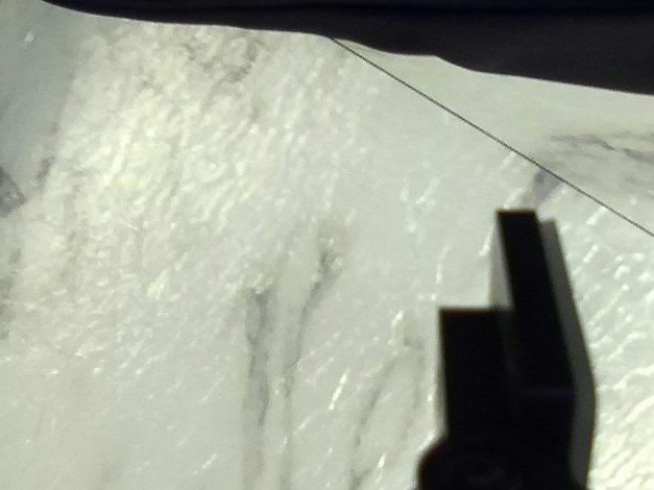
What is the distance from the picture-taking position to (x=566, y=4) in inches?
10.52

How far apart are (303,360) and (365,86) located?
8.0 cm

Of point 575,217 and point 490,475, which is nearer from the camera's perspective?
point 490,475

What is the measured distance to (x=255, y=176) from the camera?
0.306 m

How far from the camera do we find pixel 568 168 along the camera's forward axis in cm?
28.6

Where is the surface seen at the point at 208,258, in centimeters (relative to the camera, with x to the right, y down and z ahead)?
(-3.3, 0.4, 31.6)

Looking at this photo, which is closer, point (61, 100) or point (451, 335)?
point (451, 335)

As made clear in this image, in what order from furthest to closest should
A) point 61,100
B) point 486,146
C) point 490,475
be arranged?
point 61,100, point 486,146, point 490,475

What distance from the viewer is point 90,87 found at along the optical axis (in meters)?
0.308

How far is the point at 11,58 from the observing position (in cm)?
31.1

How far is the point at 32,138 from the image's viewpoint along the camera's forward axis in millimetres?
317

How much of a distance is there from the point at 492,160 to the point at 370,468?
9.8cm

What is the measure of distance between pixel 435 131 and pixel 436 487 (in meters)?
0.198

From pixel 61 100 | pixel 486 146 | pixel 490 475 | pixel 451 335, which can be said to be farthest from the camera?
pixel 61 100

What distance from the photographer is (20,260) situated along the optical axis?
33.0 centimetres

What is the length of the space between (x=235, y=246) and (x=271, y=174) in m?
0.024

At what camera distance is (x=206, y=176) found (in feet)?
1.014

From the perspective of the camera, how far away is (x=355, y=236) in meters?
0.304

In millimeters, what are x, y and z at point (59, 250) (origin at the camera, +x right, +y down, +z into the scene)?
(-75, 2, 326)

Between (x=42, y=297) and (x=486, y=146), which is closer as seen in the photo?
(x=486, y=146)

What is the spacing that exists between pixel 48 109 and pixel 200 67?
4.6cm

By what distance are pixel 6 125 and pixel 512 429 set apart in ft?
0.789

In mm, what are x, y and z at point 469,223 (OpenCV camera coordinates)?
(38, -6, 296)
